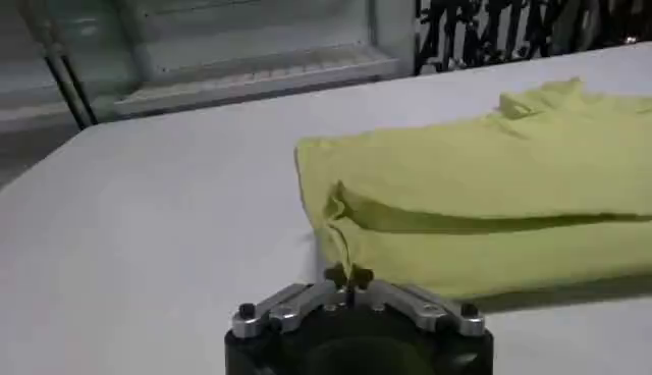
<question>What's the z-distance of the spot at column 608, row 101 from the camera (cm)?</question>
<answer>44.6 centimeters, roughly.</answer>
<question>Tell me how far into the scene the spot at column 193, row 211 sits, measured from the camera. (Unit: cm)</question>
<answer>About 34.2 centimeters from the camera.</answer>
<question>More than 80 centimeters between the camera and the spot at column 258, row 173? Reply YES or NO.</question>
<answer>NO.</answer>
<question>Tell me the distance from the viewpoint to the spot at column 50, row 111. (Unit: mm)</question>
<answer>About 1026 millimeters from the camera.</answer>
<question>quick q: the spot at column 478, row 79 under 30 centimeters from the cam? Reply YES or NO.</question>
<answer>NO.</answer>
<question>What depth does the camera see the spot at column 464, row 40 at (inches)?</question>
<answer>Around 44.1 inches.</answer>
